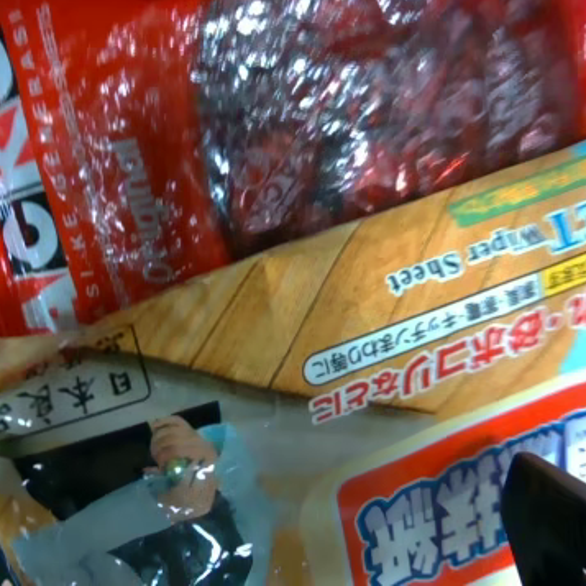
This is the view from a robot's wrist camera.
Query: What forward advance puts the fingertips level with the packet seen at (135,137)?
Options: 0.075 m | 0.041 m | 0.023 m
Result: 0.041 m
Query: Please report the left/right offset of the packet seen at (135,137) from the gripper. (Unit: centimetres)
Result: left 2.0 cm
